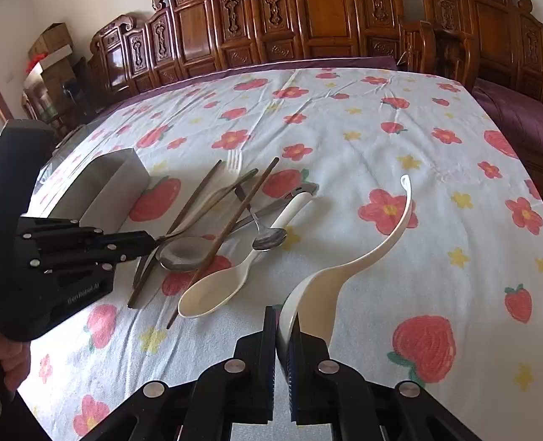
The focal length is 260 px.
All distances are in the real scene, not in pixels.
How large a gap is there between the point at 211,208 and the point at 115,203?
130 millimetres

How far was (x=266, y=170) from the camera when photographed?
28.7 cm

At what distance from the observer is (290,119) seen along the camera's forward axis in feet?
1.216

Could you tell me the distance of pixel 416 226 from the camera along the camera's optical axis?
0.201 m

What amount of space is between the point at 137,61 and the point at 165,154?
4.938 ft

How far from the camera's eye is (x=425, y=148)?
0.900 feet

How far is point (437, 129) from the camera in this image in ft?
0.984

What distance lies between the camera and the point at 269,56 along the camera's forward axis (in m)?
1.110

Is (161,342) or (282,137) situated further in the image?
(282,137)

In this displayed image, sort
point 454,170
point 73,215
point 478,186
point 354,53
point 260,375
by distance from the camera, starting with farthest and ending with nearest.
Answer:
point 354,53
point 73,215
point 454,170
point 478,186
point 260,375

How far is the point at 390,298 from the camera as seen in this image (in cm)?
16.6

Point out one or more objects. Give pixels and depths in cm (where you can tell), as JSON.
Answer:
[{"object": "white ladle spoon", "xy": [369, 258]}, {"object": "floral cloth", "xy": [430, 145], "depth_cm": 27.6}]

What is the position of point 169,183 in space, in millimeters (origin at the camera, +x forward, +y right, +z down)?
(323, -133, -51)

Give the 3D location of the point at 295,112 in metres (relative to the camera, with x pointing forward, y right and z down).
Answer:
(0.385, 0.037, -0.172)

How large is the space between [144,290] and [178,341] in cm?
6.7

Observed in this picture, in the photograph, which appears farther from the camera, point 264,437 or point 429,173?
point 429,173

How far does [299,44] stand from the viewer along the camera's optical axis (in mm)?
1027

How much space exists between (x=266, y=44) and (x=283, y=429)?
1385 millimetres
